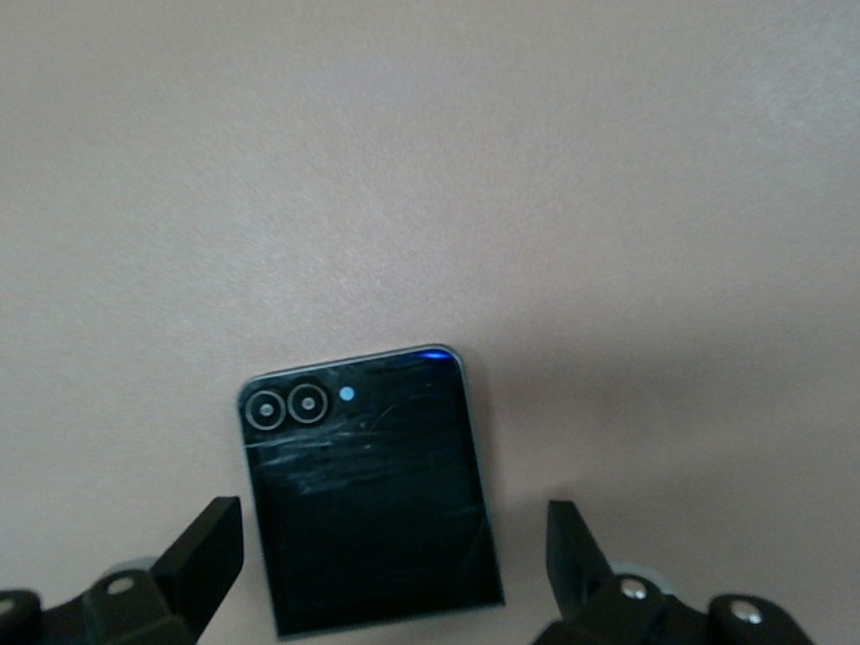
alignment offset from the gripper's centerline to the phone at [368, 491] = 0.9 cm left, 0.8 cm up
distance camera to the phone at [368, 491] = 16.1 cm
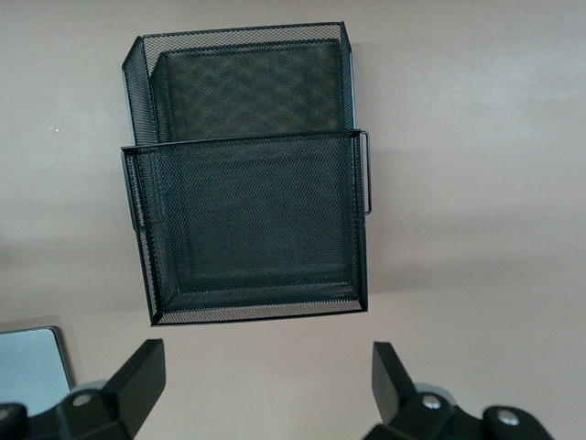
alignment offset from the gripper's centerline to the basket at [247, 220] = 5.6 cm left, 1.9 cm up
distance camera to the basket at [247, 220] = 52.5 cm
